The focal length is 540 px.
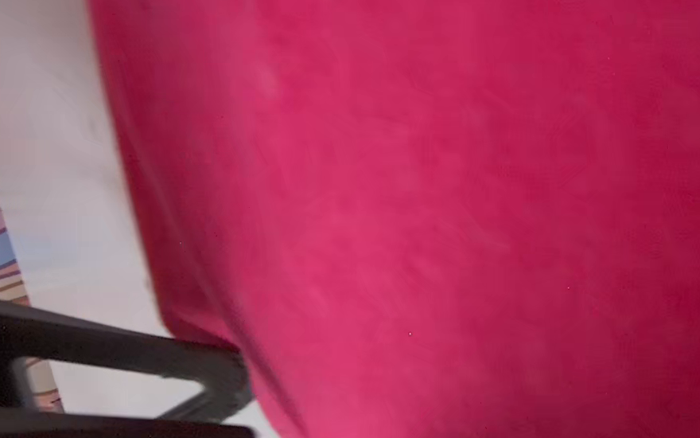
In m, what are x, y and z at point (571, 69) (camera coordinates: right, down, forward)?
(0.023, -0.015, 0.055)

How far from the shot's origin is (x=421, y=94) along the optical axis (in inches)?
2.68

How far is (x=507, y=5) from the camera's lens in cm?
5.8

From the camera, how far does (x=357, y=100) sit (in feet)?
0.248

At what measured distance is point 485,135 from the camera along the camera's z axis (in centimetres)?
6.3

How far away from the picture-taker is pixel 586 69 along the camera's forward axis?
2.11 inches

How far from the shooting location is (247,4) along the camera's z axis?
8.7cm

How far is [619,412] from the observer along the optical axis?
0.227 ft

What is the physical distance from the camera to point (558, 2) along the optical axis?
54 mm

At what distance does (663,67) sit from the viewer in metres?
0.049

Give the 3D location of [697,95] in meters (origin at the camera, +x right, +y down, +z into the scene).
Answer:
(0.034, -0.012, 0.048)
